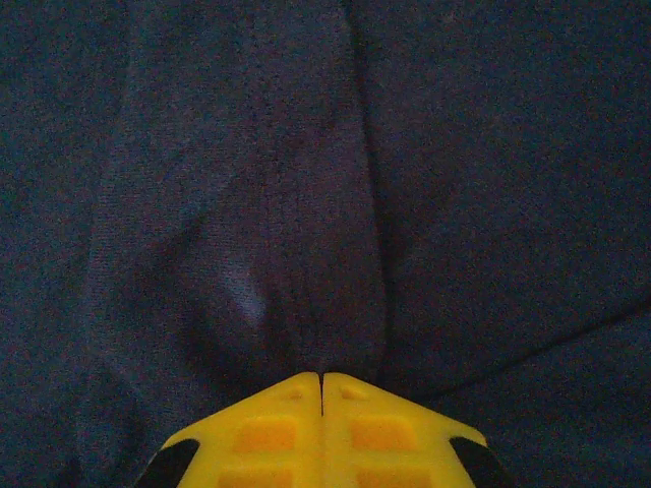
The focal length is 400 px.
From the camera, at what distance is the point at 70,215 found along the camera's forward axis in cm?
10.6

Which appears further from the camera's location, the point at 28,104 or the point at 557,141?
the point at 28,104

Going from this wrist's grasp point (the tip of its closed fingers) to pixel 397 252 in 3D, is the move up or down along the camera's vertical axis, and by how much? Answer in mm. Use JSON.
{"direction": "up", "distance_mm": 34}

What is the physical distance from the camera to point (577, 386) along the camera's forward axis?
0.088 metres

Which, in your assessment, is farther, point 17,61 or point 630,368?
point 17,61

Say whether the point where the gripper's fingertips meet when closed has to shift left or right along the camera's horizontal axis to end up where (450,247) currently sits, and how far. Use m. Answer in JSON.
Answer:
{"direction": "right", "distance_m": 0.028}

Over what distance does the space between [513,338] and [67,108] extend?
0.126 meters

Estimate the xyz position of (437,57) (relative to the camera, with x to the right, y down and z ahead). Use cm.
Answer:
(2.6, -4.2, 8.8)

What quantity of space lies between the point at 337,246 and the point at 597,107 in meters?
0.063

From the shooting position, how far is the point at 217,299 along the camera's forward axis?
0.096 m

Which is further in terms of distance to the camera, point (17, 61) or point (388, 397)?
point (17, 61)

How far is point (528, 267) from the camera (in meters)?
0.087

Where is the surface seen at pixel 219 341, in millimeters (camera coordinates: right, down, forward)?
(-25, 23, 97)

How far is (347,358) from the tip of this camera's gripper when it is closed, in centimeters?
1.0

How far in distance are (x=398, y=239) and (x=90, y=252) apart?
0.077 metres

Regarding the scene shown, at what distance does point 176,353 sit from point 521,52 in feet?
0.343

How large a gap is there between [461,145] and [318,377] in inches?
2.45

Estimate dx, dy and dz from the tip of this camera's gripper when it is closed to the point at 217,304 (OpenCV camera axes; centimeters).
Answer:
(-2.5, -2.1, 0.3)

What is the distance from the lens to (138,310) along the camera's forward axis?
0.323ft

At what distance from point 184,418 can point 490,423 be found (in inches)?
2.87

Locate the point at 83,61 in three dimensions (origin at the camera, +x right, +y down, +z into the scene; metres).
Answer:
(-0.062, -0.048, 0.104)

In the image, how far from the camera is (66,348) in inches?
4.24

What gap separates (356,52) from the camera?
0.295 ft

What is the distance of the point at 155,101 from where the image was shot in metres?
0.097

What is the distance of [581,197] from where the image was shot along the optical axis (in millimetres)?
85
